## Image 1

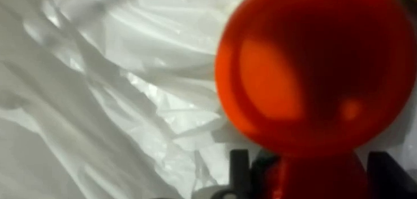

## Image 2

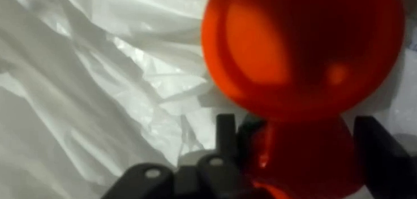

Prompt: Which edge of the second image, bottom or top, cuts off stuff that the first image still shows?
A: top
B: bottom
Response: A

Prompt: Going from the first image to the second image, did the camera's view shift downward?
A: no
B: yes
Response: B

